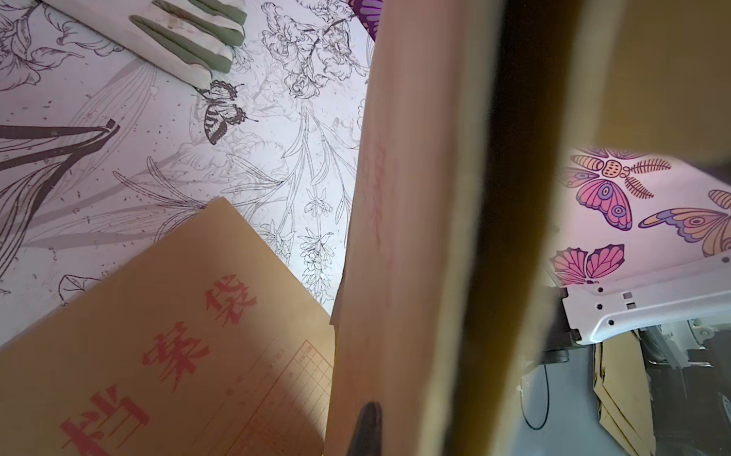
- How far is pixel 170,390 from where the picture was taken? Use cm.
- 27.4 cm
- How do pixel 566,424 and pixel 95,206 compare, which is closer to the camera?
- pixel 95,206
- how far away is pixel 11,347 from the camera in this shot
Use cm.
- 23.3 cm
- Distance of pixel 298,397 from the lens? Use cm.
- 33.1 cm
